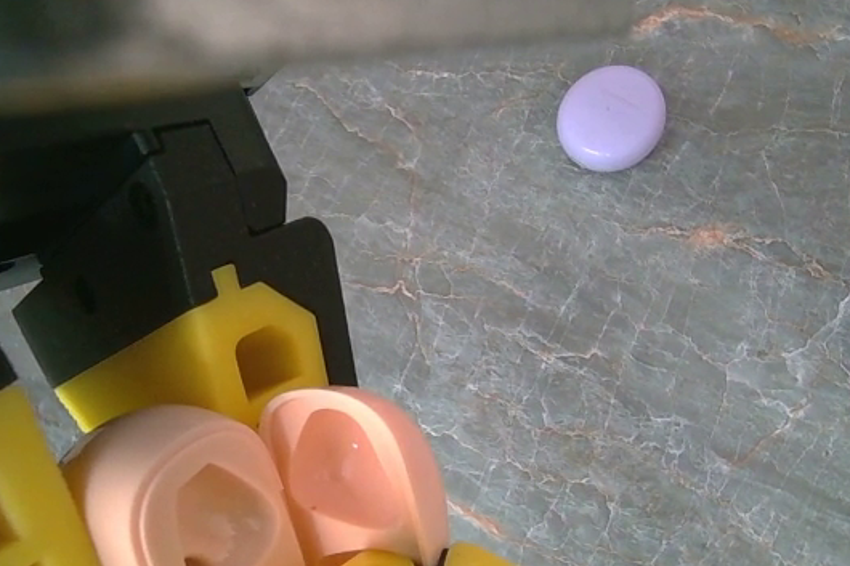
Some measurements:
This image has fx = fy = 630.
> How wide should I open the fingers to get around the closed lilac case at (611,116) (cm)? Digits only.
4.8
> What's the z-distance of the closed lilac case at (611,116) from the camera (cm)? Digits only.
28.5
